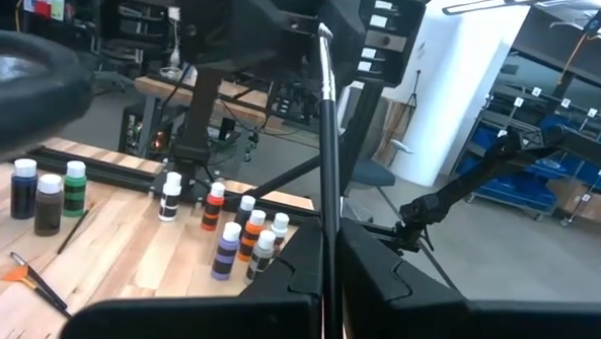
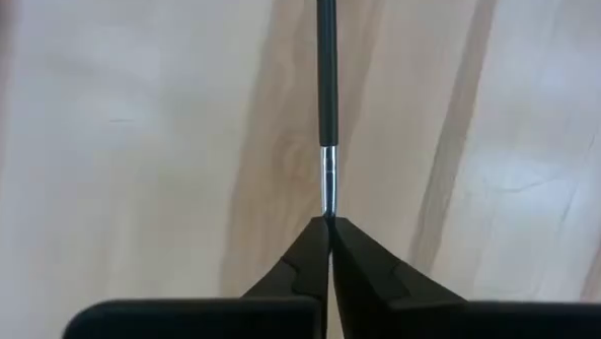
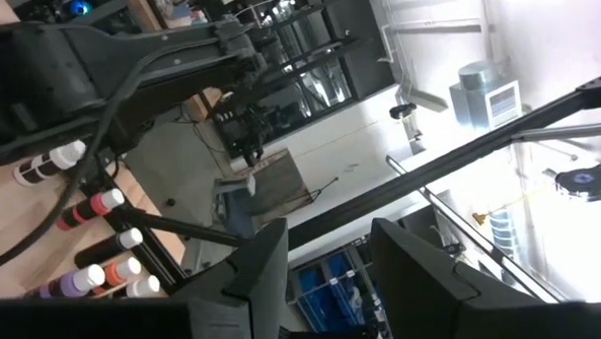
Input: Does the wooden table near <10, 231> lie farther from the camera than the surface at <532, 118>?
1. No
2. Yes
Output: 1. No
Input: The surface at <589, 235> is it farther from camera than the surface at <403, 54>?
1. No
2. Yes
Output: 1. No
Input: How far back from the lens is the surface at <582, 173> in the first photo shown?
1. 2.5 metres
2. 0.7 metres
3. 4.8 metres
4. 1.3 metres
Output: 3. 4.8 metres
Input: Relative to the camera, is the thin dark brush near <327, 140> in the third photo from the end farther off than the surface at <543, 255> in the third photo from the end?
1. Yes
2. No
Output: 2. No
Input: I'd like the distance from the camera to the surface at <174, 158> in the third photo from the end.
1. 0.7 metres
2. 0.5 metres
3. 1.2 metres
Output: 1. 0.7 metres
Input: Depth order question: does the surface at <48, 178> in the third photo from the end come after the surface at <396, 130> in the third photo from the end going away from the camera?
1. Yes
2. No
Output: 2. No
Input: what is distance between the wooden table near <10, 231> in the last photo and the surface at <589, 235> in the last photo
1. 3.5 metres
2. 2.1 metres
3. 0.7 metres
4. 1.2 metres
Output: 1. 3.5 metres
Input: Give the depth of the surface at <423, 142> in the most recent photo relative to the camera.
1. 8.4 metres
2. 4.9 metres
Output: 2. 4.9 metres
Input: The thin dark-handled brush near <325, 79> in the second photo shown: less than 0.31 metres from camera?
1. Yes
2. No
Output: 1. Yes
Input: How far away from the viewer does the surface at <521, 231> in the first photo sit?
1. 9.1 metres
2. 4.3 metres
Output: 2. 4.3 metres
